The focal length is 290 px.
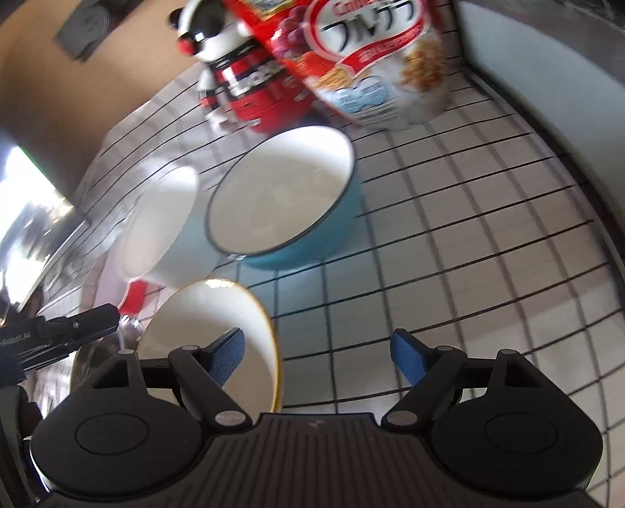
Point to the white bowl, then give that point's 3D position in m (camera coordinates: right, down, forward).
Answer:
(160, 223), at (-0.208, -0.051, 0.343)

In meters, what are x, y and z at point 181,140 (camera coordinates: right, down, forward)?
(-0.214, -0.192, 0.396)

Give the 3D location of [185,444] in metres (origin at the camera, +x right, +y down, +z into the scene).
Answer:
(-0.026, 0.035, 0.044)

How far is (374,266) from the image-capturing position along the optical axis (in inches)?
8.96

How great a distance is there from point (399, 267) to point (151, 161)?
41.7 centimetres

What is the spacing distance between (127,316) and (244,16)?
386mm

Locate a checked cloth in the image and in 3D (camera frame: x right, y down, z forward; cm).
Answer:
[468, 235], at (11.7, -2.1, 20.4)

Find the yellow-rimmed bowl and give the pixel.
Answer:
[203, 332]

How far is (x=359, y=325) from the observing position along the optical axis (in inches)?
8.20

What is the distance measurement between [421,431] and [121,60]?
0.53 meters

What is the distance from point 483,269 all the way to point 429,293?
45mm

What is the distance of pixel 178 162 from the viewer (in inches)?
15.67

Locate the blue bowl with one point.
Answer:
(281,195)

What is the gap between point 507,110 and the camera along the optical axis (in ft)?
0.81

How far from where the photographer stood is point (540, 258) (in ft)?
0.54

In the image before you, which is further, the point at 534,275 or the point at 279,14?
the point at 279,14

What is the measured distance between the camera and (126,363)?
0.237 ft

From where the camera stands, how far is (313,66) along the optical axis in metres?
0.24

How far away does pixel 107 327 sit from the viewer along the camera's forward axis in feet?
0.56

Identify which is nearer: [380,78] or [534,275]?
[534,275]
